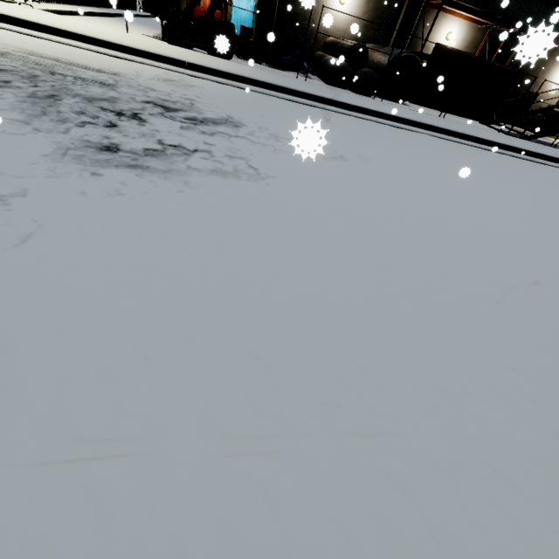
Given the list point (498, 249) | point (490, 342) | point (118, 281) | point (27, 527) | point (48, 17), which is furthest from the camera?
point (48, 17)

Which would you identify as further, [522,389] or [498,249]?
[498,249]

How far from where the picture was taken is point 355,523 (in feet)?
3.86

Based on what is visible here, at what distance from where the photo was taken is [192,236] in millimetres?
2387

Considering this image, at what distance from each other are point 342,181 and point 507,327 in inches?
110

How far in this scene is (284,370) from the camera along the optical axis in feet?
5.37

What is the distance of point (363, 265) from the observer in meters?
2.65

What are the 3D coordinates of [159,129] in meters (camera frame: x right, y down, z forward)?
(-1.76, -2.19, 4.09)

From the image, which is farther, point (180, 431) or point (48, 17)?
point (48, 17)

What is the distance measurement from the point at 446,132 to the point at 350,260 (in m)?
9.93

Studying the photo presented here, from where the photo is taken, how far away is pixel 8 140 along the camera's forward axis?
2867 mm

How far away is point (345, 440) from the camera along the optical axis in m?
1.42

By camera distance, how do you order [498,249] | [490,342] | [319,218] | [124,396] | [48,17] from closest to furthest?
[124,396]
[490,342]
[319,218]
[498,249]
[48,17]

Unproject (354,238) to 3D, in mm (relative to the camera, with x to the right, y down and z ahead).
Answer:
(801, -436, 2998)

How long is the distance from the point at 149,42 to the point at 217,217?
32.8ft

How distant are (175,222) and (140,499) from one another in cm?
198

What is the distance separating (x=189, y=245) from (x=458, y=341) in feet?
7.37

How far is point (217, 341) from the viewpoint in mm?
1673

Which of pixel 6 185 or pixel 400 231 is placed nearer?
pixel 6 185

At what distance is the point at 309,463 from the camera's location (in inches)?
51.1

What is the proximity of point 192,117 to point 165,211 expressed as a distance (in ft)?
10.6

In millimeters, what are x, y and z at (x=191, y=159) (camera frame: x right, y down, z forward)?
(-1114, -1524, 3547)

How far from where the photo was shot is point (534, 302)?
2826 mm
